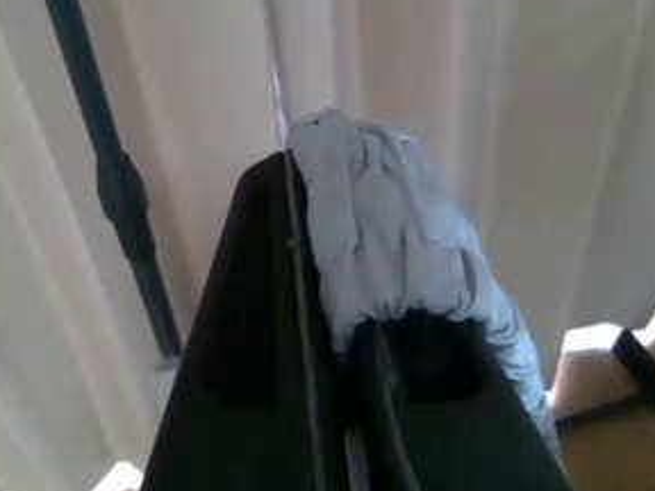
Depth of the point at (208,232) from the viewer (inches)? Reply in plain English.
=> The camera sees the point at (208,232) at a depth of 32.7 in.
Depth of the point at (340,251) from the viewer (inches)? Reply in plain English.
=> The camera sees the point at (340,251) at a depth of 3.3 in.
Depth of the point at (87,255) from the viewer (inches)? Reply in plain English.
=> The camera sees the point at (87,255) at a depth of 29.4 in.
